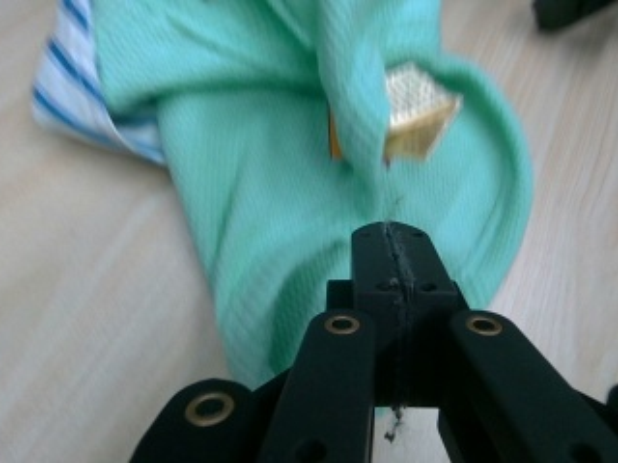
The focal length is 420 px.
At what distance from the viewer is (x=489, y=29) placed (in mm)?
201

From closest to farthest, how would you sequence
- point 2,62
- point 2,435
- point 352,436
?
1. point 352,436
2. point 2,435
3. point 2,62

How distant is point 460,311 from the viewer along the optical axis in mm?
73

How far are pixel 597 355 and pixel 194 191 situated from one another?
0.494 ft

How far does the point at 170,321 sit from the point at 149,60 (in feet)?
0.269

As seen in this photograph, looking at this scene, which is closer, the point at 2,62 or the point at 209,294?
the point at 209,294

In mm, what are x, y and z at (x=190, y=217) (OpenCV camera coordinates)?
(-38, -5, 140)

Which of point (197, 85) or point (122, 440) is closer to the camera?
point (122, 440)

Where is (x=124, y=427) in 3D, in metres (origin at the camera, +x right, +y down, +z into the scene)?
(-0.050, 0.053, 0.118)

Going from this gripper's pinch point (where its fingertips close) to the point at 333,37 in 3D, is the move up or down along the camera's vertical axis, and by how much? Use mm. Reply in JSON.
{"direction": "up", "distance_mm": 56}

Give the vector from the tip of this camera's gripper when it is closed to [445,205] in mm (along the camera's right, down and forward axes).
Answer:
(32, -18, 45)

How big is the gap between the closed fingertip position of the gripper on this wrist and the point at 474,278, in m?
0.052

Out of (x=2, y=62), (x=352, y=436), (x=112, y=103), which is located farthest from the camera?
(x=2, y=62)

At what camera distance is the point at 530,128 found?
17.8 centimetres

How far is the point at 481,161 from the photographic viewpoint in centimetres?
16.7

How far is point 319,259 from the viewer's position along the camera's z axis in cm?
11.4

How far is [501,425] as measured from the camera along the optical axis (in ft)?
0.166

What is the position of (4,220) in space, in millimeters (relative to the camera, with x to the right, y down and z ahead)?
(-93, -3, 139)

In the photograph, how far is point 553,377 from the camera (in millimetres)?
55

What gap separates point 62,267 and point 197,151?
0.054 metres

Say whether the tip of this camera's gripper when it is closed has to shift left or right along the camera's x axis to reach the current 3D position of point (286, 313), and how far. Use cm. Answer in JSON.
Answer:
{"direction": "left", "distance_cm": 2.6}

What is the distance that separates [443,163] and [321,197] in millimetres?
60

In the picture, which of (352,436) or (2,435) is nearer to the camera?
(352,436)

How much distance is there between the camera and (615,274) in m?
0.152

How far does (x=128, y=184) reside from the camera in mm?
147

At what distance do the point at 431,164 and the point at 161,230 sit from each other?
0.103 m
